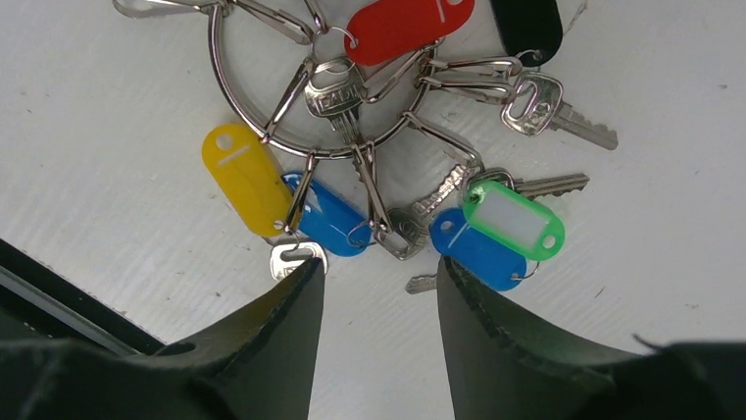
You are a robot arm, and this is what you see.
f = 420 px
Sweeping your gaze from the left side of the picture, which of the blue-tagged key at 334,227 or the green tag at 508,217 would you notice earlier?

The blue-tagged key.

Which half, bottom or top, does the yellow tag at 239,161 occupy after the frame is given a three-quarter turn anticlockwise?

Top.

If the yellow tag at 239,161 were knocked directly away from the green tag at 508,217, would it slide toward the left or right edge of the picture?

Left.

